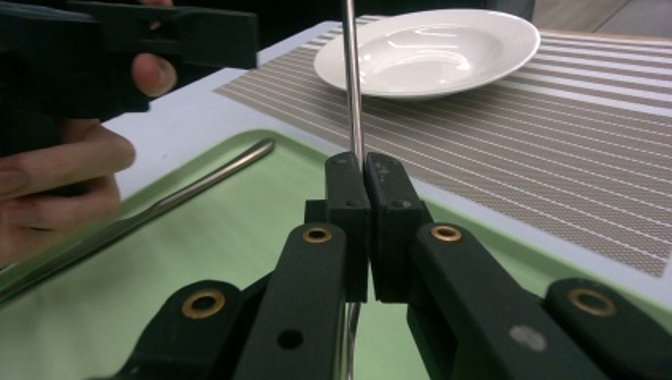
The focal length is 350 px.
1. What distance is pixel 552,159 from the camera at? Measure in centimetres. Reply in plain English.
The depth of pixel 552,159 is 23.6 cm.
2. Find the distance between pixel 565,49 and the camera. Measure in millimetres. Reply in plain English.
The camera sees pixel 565,49 at a depth of 354 mm.
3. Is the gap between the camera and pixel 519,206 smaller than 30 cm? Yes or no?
yes
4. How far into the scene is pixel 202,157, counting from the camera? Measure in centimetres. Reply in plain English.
Pixel 202,157 lies at roughly 29.7 cm from the camera.
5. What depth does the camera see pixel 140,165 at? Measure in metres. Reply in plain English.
Pixel 140,165 lies at roughly 0.329 m from the camera.
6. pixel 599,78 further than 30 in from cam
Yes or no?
no
